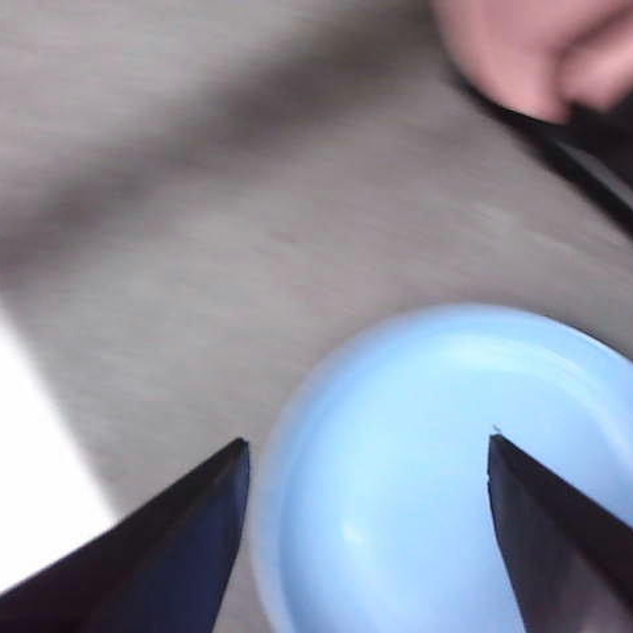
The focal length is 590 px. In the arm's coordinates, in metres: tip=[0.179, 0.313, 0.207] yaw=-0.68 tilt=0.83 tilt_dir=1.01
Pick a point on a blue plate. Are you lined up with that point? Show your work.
Blue plate: at (373, 540)
Going straight down, the gripper lands at: (412, 539)
Error right in the image ≈ -0.018 m
Error up in the image ≈ 0.000 m
Image right, in the arm's axes = (cos(yaw), sin(yaw)) = (cos(-0.68), sin(-0.68)) = (0.778, -0.629)
Image up, in the arm's axes = (-sin(yaw), cos(yaw)) = (0.629, 0.778)
Move = error right × image right + error up × image up = -0.018 × (0.778, -0.629) + 0.000 × (0.629, 0.778) = (-0.014, 0.011) m
New position = tip + move = (0.179, 0.313) + (-0.014, 0.011) = (0.165, 0.324) m
Distance to move = √((-0.014)² + 0.011²) = 0.018 m
Lined up (within 0.02 m)? 0.018 < 0.02, so yes
